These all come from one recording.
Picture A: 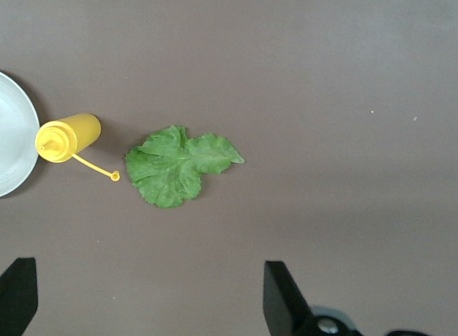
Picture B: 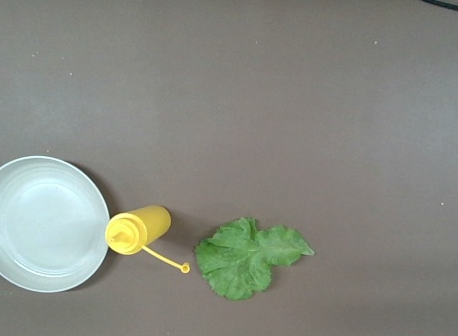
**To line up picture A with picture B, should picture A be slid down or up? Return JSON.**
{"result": "down"}

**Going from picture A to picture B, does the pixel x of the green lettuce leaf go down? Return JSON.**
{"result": "no"}

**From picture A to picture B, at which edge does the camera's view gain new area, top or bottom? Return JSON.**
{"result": "top"}

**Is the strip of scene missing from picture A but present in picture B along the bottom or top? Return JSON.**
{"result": "top"}

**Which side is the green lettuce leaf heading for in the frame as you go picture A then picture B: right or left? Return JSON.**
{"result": "right"}

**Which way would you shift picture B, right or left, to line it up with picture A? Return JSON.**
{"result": "left"}

